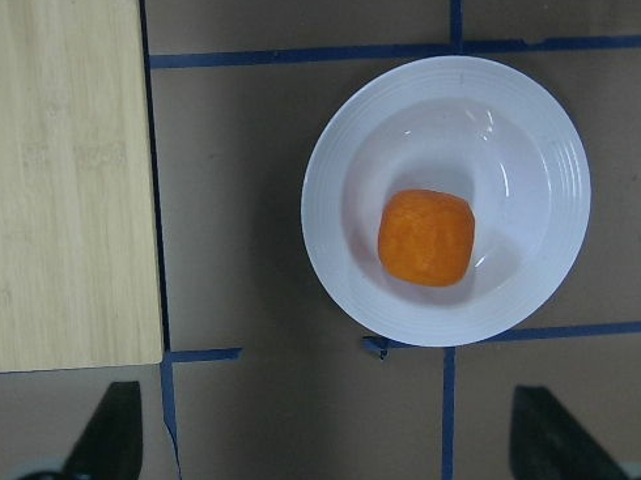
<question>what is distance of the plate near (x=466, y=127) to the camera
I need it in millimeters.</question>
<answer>The depth is 465 millimeters.</answer>
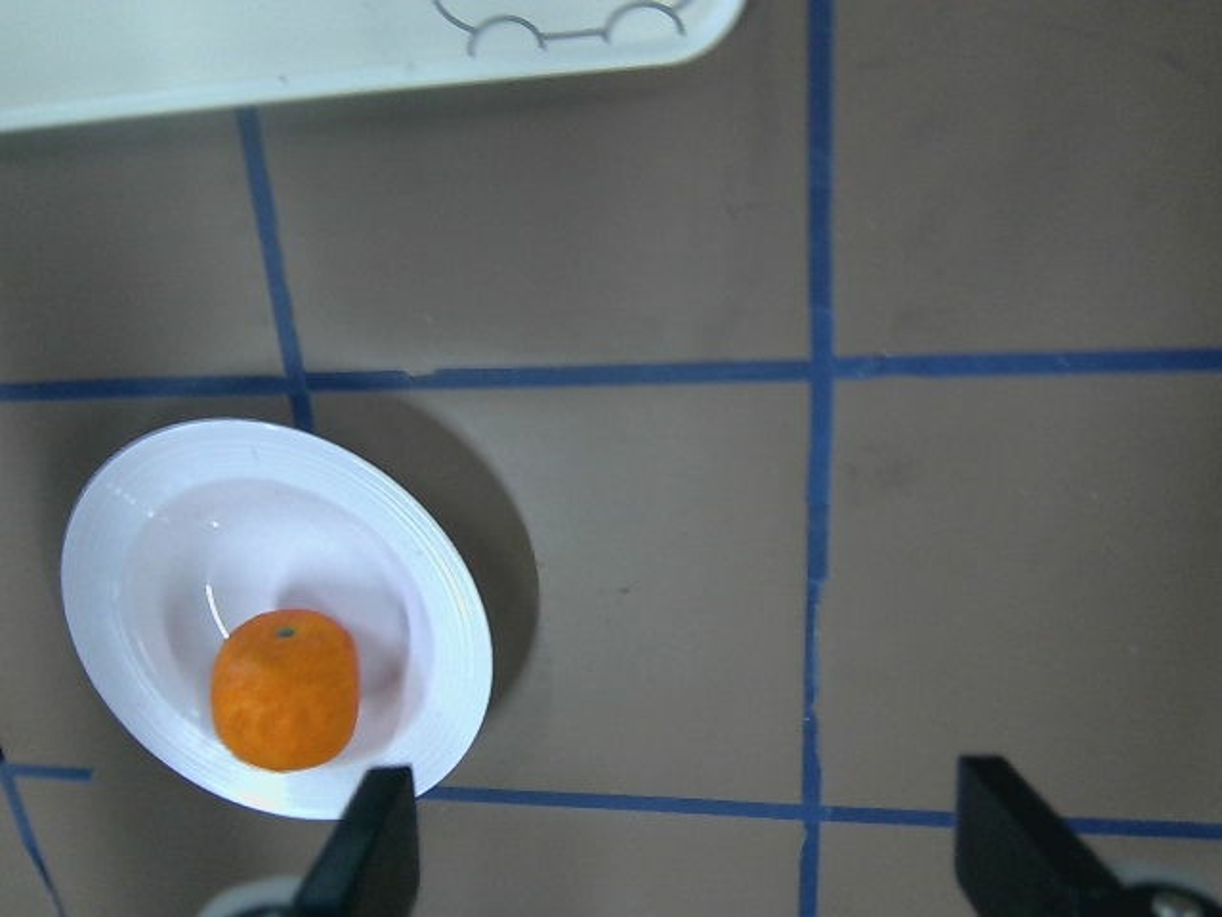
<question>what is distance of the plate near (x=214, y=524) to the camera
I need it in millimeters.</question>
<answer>The depth is 438 millimeters.</answer>
